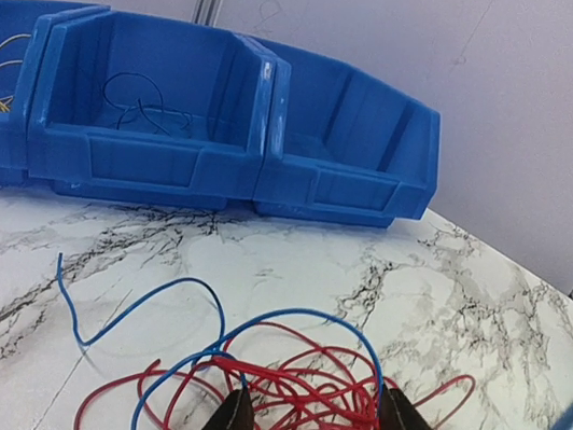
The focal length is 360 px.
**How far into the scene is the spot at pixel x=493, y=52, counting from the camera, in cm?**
35.6 cm

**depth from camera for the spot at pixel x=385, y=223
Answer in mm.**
313 mm

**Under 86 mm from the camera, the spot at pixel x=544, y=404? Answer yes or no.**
No

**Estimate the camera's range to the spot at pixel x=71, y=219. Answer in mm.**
207 mm

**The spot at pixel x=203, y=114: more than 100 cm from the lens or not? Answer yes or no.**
No

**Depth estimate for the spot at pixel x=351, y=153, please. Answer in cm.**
39.9 cm

